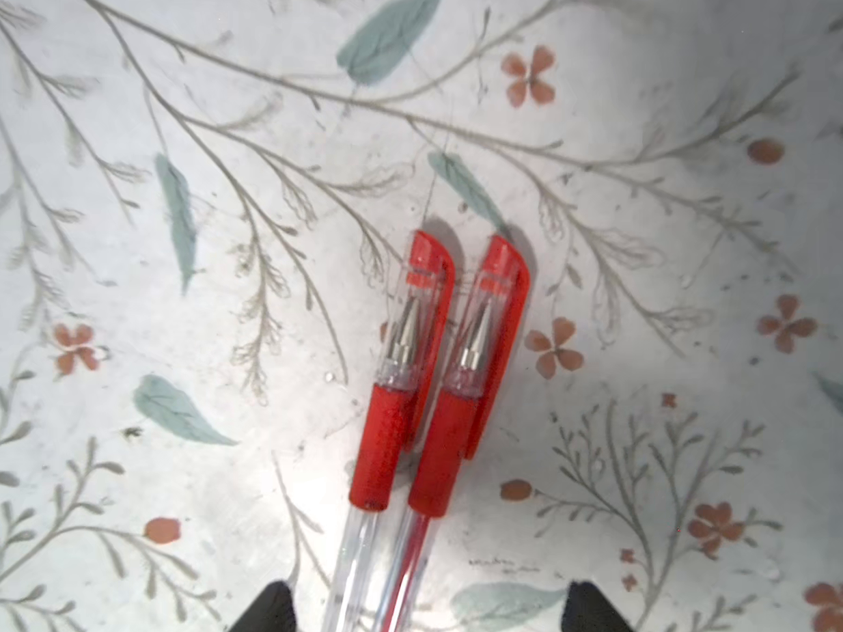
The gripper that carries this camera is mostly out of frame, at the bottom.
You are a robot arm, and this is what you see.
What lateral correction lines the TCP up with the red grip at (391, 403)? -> left 0.5 in
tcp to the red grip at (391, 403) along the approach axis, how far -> 1.3 in
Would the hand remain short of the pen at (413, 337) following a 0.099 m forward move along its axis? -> no
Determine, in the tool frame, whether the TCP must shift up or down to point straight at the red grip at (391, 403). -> up
